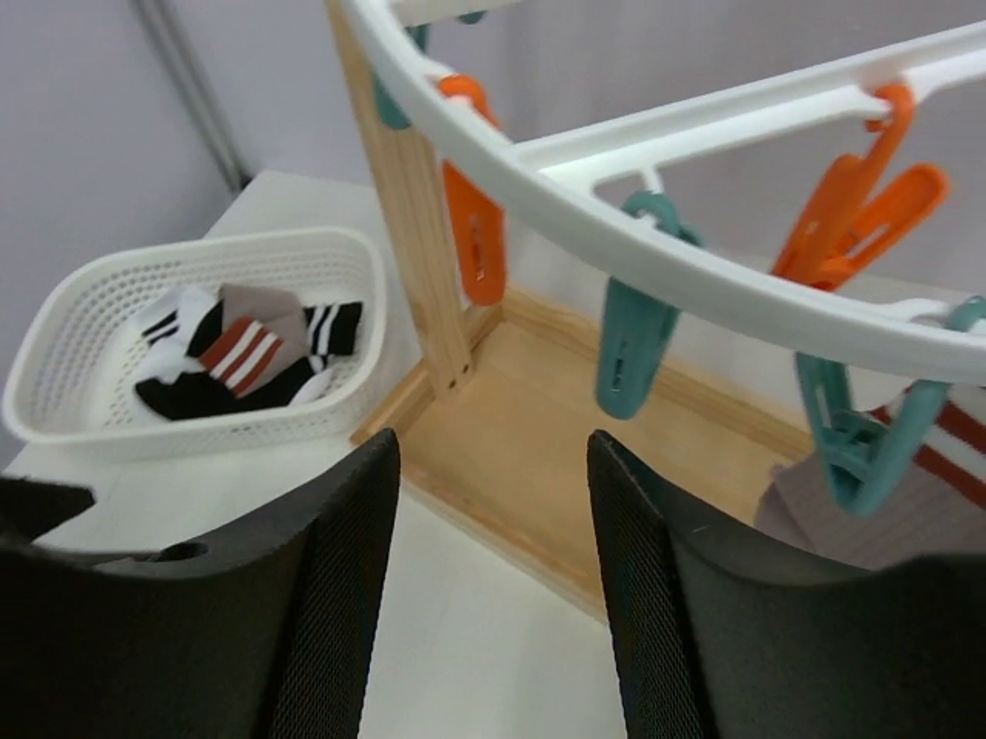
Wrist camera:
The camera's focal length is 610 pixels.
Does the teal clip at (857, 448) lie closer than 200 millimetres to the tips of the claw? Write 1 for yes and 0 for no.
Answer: 1
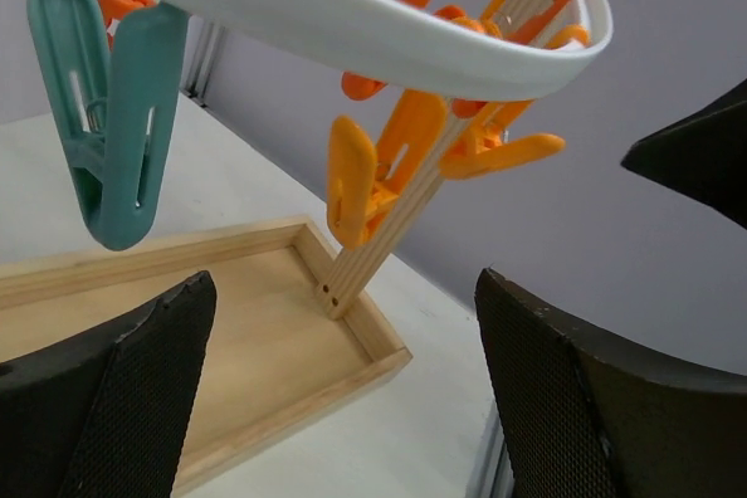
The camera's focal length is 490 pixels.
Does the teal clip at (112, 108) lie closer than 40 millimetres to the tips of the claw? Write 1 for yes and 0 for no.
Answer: 0
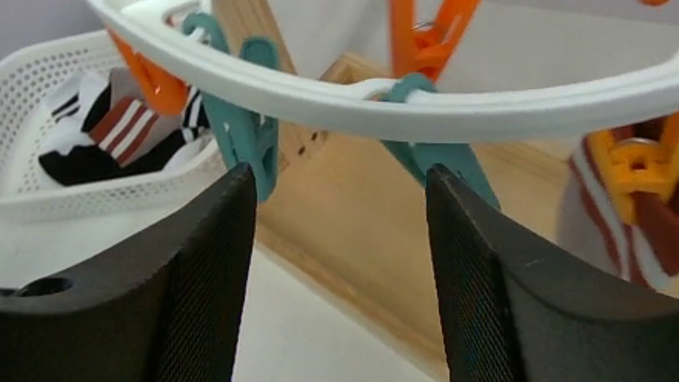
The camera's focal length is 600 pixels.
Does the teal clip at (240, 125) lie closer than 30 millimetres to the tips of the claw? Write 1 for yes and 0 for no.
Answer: 0
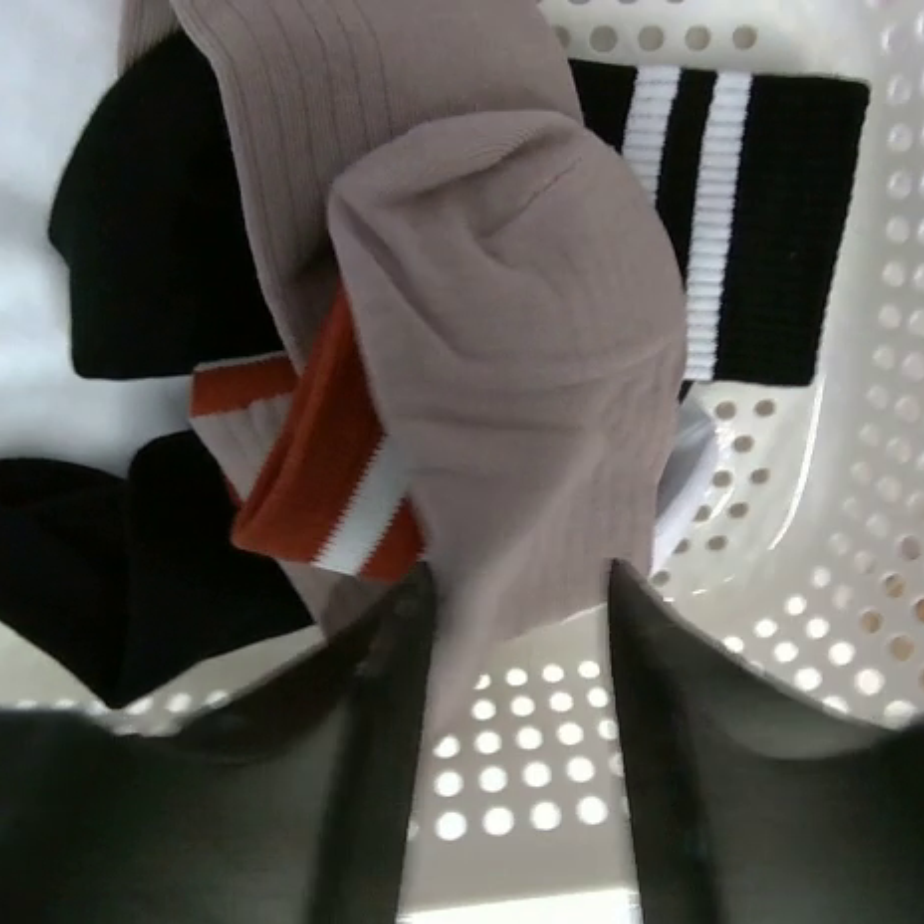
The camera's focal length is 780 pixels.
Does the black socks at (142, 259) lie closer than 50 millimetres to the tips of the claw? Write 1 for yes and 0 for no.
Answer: 0
